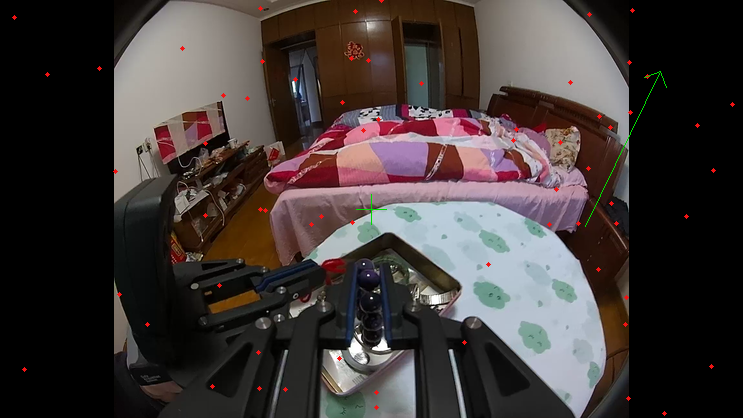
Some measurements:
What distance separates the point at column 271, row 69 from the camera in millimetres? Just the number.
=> 2331
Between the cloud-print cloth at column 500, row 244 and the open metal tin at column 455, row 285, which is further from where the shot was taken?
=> cloud-print cloth
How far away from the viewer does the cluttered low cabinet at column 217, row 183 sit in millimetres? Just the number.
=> 1337
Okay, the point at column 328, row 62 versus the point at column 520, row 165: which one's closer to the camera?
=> point at column 520, row 165
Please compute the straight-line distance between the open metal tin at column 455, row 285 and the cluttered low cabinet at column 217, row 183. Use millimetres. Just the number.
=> 1828
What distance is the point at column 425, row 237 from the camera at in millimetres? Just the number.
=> 352
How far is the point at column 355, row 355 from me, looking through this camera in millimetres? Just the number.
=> 196
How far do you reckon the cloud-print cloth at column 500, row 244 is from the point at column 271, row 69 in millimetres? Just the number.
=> 3767
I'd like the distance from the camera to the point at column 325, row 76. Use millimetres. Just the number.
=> 2465
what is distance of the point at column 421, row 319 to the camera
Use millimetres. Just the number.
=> 70
